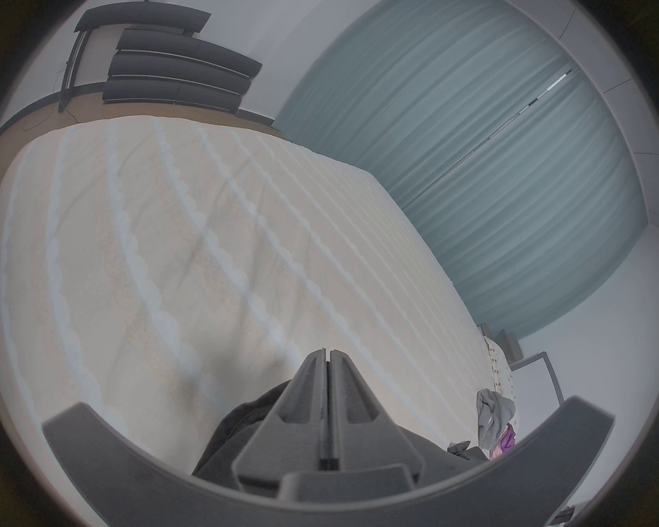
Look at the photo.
**I'd like the distance from the camera to the spot at pixel (240, 139). Use inches. Roughly is fine. Return JSON.**
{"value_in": 12}

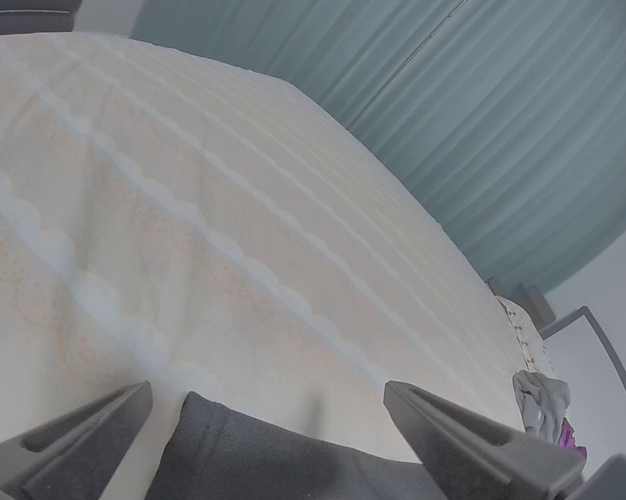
**I'd like the distance from the camera to the spot at pixel (468, 251). Use inches. Roughly is fine. Return JSON.**
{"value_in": 59}

